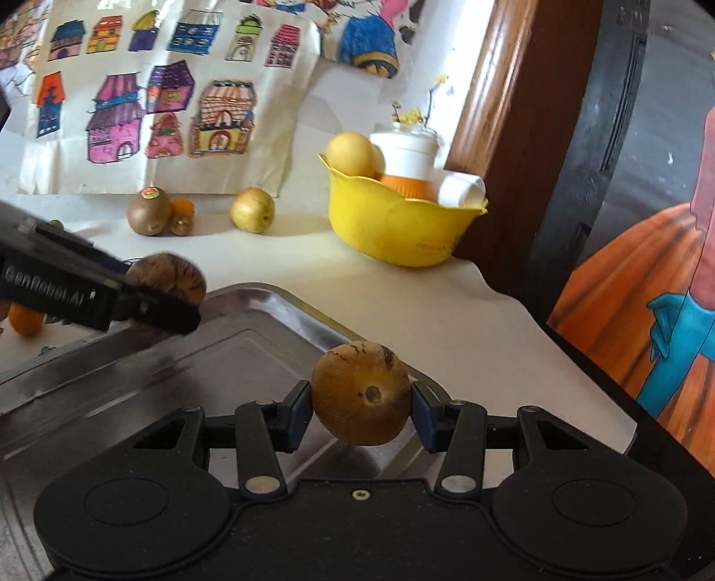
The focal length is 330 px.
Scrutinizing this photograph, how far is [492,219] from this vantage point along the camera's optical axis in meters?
0.487

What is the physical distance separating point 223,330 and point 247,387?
0.058 m

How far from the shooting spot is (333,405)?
0.126 m

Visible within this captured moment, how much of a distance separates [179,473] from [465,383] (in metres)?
0.233

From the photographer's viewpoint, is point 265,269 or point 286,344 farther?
point 265,269

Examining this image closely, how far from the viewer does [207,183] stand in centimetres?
37.3

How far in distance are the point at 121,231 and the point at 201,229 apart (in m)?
0.103

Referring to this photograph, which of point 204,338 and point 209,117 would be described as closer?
point 204,338

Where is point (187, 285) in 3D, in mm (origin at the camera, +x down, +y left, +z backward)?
(-12, 96, -166)

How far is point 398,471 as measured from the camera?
0.153 m

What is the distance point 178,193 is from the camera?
35.8 centimetres

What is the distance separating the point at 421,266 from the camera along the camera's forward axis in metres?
0.393

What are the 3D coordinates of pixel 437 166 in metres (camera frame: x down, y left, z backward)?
(-0.211, -0.114, -0.457)

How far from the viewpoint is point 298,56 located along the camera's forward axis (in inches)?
13.04

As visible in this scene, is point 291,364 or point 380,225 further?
point 380,225

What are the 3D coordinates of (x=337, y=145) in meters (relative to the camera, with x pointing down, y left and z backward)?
(-0.173, 0.026, -0.328)

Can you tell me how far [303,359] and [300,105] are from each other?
1.125 ft

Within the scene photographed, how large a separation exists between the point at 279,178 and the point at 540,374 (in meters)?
0.401

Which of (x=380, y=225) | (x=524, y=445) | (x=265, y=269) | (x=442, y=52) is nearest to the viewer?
(x=524, y=445)

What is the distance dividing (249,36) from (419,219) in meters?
0.308

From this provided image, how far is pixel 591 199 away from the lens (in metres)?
0.467

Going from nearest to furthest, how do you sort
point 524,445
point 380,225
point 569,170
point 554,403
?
point 524,445
point 554,403
point 380,225
point 569,170

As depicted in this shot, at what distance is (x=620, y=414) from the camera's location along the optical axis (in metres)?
0.258
